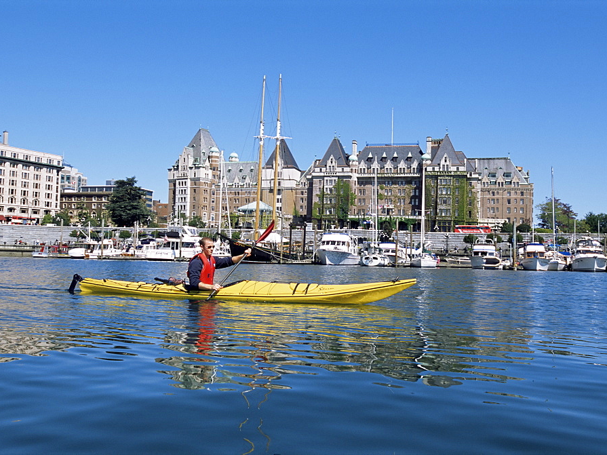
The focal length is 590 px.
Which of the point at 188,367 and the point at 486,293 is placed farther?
the point at 486,293

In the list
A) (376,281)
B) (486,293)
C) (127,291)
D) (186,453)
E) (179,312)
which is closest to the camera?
(186,453)

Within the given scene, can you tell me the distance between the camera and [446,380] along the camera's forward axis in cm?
852

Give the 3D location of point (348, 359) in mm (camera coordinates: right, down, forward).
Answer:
(763, 2255, 10054)

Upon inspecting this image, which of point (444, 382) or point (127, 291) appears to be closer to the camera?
point (444, 382)

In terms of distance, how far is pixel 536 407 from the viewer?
23.4 ft

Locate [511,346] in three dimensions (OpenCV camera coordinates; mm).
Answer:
(4202, 2418, 11903)

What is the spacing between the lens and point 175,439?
5.81m

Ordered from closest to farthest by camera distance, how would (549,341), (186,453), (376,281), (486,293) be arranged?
(186,453)
(549,341)
(486,293)
(376,281)

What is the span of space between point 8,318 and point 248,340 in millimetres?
6819

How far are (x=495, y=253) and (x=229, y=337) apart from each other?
6530cm

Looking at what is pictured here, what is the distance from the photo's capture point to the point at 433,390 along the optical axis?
7.90 metres

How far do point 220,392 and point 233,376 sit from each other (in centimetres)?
96

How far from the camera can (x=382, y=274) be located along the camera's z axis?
159ft

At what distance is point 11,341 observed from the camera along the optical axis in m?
11.3

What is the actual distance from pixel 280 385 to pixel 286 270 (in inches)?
1745

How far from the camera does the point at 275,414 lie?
261 inches

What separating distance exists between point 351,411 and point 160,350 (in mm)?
4971

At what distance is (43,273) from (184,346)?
30.3 m

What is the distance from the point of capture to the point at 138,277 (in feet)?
125

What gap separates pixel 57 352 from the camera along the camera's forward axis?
10239 millimetres

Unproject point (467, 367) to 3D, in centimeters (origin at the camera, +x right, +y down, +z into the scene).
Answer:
(266, 228, 955)
